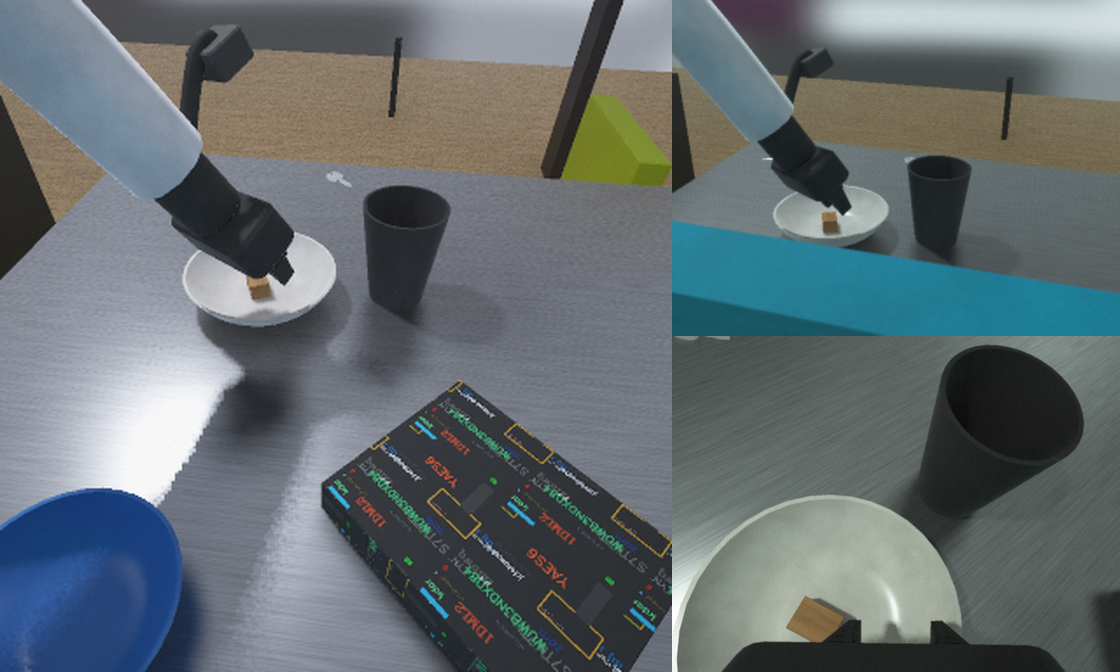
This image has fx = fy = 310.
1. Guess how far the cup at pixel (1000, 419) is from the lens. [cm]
about 23.6 centimetres
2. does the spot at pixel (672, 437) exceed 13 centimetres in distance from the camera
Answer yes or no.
yes
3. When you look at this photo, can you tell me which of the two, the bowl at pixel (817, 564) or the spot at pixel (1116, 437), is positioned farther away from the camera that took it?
the spot at pixel (1116, 437)
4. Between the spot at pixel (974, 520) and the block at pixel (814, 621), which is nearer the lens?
the block at pixel (814, 621)
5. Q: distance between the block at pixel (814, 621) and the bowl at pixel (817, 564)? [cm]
about 4.4 centimetres
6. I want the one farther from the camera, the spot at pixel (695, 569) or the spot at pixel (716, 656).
the spot at pixel (695, 569)
